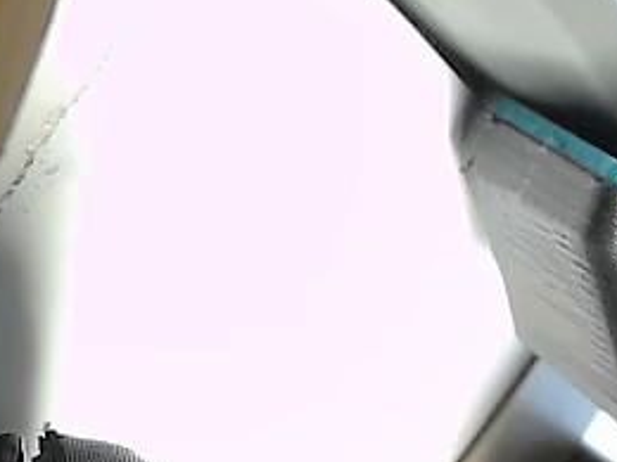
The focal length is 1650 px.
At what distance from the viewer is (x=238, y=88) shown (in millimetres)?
129

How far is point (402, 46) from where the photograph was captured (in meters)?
0.14

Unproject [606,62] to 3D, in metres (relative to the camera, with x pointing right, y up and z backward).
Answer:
(0.026, 0.014, -0.139)

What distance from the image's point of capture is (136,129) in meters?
0.12

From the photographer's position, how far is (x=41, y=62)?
0.359ft

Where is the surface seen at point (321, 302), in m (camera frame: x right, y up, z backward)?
(0.001, -0.007, -0.156)

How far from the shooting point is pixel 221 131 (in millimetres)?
130

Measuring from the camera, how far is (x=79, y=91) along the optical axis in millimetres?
114

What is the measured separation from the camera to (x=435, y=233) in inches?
6.53

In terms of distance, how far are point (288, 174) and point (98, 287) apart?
0.069 ft

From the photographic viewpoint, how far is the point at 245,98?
130 mm

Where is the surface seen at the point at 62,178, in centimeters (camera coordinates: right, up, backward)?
(-1.8, 0.4, -11.8)

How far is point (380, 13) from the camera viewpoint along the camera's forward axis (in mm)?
139
